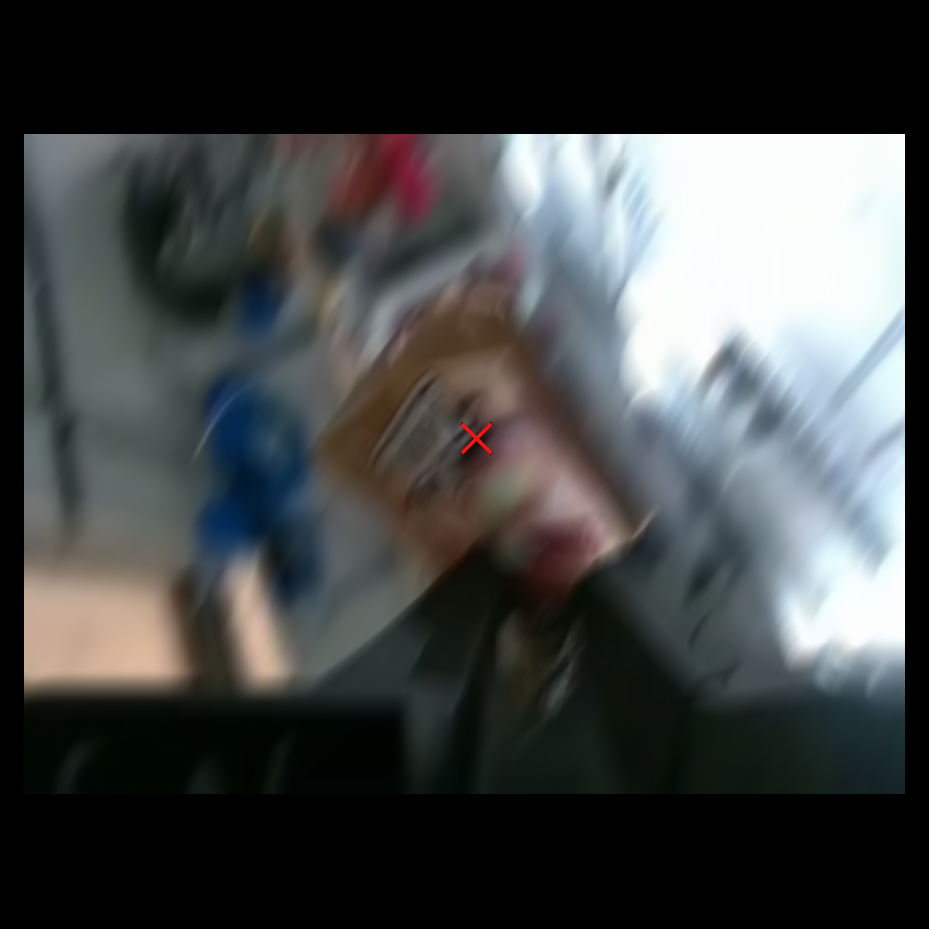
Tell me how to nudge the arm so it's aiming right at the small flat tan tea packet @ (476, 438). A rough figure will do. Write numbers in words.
Left: one centimetre, then up: three centimetres
